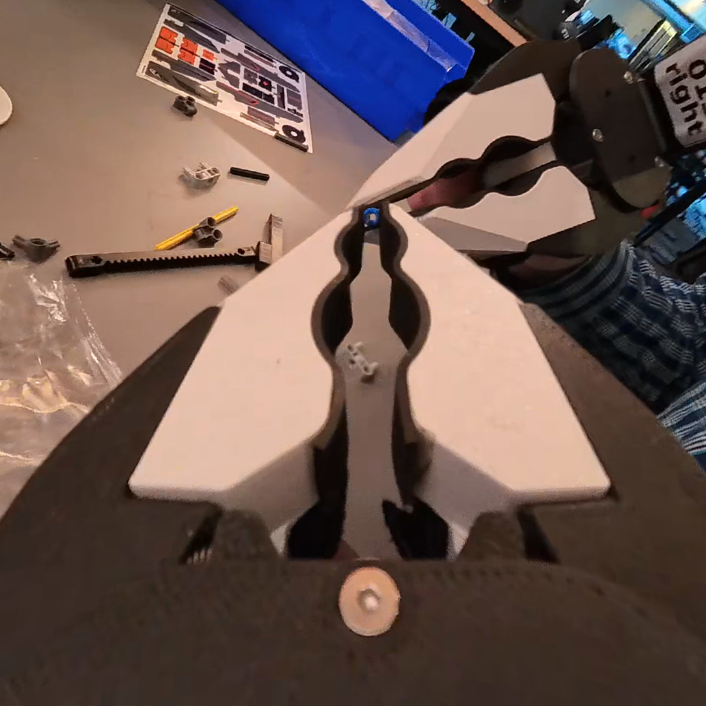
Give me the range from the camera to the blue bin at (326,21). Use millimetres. approx. 455 mm
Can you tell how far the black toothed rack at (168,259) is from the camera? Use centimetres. approx. 25.9 cm
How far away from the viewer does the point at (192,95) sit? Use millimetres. approx. 364 mm
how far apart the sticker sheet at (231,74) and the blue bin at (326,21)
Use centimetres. approx. 12.8 cm
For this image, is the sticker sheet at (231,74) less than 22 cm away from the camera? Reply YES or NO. NO
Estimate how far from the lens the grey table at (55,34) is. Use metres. approx. 0.317 m
